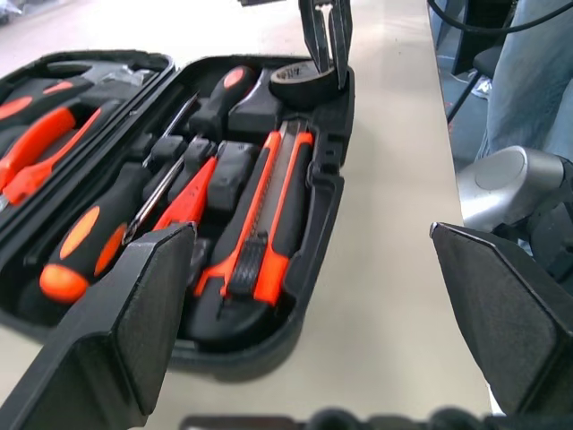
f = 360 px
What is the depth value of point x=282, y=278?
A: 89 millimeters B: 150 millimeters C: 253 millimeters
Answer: B
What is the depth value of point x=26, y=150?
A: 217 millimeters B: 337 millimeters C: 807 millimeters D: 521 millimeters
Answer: A
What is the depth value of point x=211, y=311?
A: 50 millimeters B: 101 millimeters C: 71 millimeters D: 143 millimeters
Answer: D
